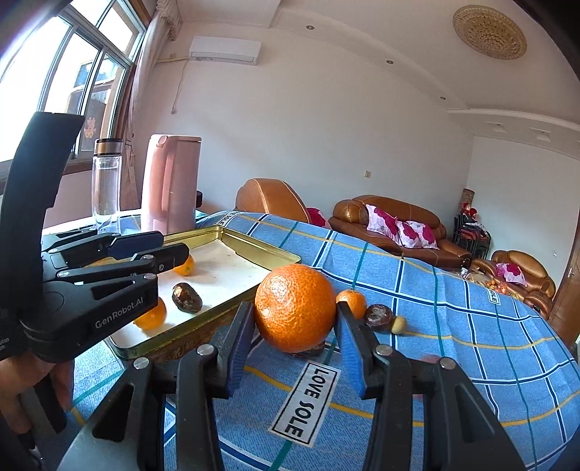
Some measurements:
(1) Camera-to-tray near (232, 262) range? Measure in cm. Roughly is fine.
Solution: 38 centimeters
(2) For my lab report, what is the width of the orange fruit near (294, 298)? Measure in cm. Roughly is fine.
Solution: 4 centimeters
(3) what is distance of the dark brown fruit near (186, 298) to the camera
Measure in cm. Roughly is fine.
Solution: 22 centimeters
